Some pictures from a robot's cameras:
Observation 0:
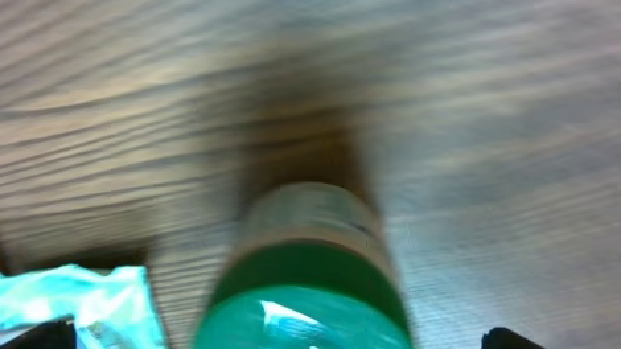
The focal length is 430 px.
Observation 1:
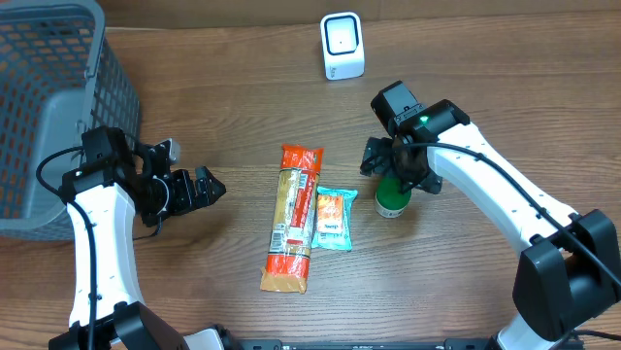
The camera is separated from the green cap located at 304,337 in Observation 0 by 9.7 cm.
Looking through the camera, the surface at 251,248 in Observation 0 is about 12.1 cm away.
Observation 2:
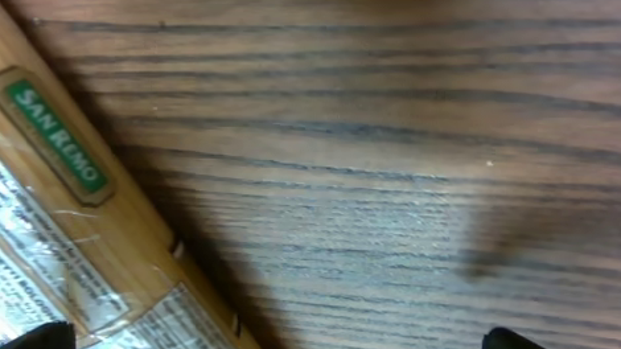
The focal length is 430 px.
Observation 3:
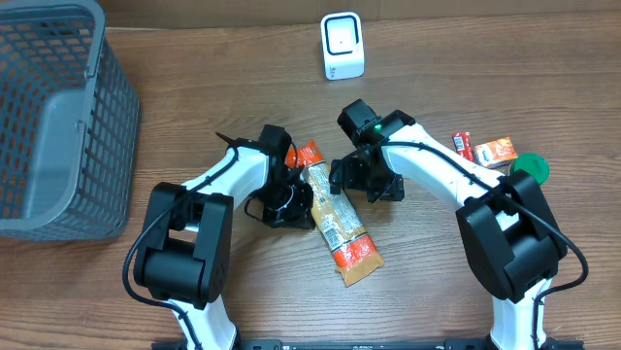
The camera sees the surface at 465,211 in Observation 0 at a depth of 18.4 cm.
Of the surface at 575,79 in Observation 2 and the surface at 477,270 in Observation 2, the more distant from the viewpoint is the surface at 477,270 in Observation 2.
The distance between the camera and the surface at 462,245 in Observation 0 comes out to 18.9 cm.
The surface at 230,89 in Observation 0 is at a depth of 17.3 cm.
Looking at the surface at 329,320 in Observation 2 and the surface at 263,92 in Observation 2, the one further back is the surface at 329,320 in Observation 2.
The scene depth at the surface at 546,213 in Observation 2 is 9.9 cm.
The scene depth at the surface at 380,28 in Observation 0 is 16.5 cm.
